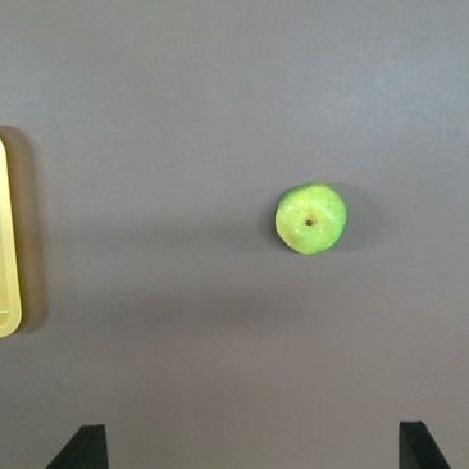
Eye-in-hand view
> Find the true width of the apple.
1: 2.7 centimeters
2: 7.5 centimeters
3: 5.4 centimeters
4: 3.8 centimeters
2
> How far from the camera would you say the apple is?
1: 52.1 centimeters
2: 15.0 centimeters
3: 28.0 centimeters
1
